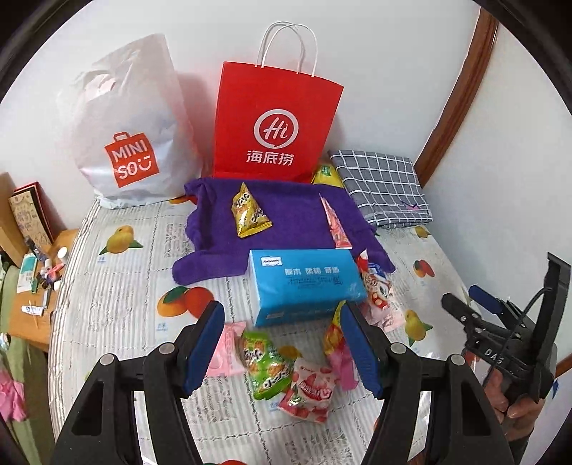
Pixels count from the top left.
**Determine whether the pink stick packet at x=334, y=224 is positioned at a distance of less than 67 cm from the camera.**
Yes.

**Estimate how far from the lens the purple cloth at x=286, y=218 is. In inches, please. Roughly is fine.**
Approx. 17 in.

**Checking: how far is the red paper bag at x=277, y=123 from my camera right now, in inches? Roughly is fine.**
Approx. 14 in.

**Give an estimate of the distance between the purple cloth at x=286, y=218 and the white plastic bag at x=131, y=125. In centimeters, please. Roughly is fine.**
Approx. 34 cm.

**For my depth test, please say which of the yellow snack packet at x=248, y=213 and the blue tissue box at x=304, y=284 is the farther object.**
The yellow snack packet.

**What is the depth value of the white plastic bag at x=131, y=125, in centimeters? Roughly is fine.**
Approx. 24 cm.

